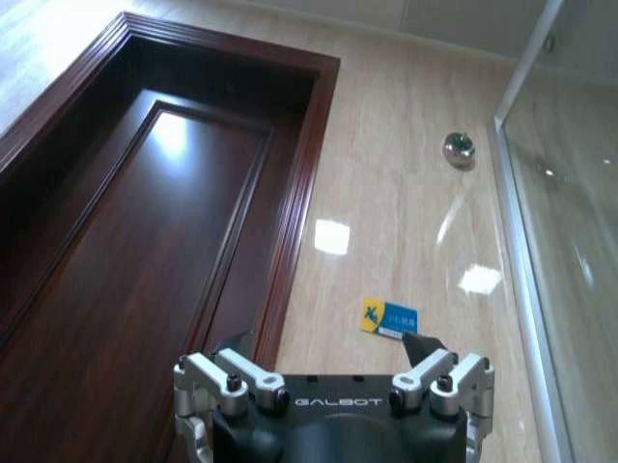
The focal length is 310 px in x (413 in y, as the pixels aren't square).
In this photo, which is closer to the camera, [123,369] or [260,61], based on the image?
[123,369]

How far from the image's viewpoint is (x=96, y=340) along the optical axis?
25.92 inches

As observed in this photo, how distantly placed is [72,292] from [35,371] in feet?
0.443

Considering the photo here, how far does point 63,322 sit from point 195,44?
706 mm

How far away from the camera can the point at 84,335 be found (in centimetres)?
66.2

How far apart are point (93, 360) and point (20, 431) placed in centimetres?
13.1

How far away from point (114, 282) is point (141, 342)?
141 mm

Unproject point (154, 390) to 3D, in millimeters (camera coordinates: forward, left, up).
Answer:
(621, 315, -229)

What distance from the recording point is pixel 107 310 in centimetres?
69.1

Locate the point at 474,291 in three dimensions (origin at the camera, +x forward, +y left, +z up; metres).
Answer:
(0.664, -0.344, -0.087)

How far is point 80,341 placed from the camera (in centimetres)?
65.4

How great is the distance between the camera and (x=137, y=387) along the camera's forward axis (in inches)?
24.49

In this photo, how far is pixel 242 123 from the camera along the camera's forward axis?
1.018 meters

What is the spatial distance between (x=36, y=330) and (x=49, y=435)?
0.600 feet

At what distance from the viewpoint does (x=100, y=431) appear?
580mm

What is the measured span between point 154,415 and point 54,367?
0.226 meters

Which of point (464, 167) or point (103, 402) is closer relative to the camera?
point (103, 402)

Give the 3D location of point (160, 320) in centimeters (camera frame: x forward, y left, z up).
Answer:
(68.9, 33.4, -13.8)

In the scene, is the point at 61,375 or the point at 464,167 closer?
the point at 61,375

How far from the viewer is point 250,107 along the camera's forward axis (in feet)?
3.449

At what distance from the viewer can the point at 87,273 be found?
72.4 centimetres
